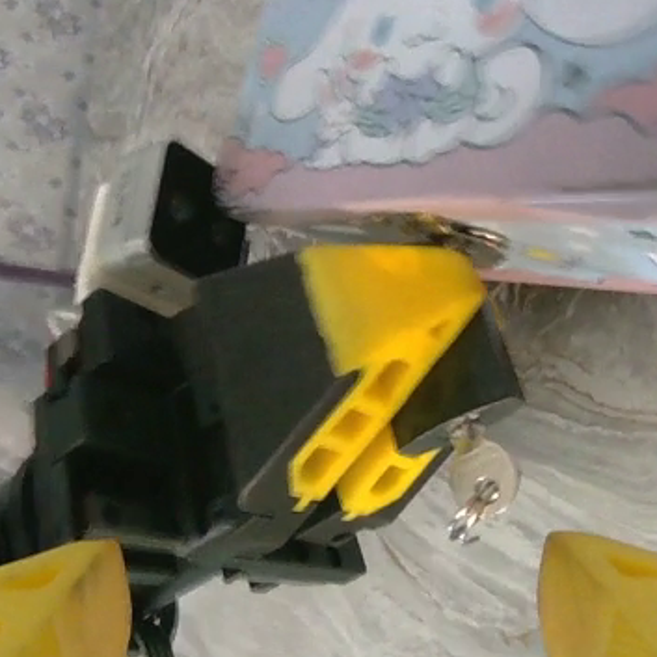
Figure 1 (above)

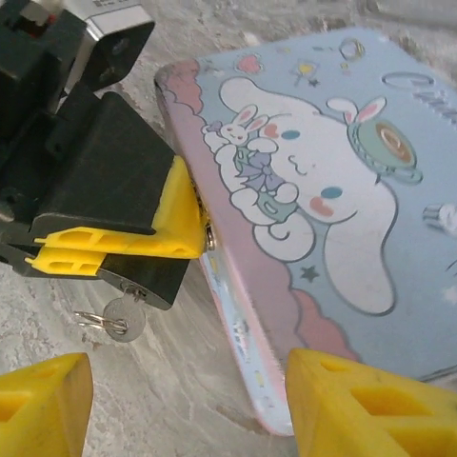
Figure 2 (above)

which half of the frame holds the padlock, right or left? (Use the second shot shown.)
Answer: left
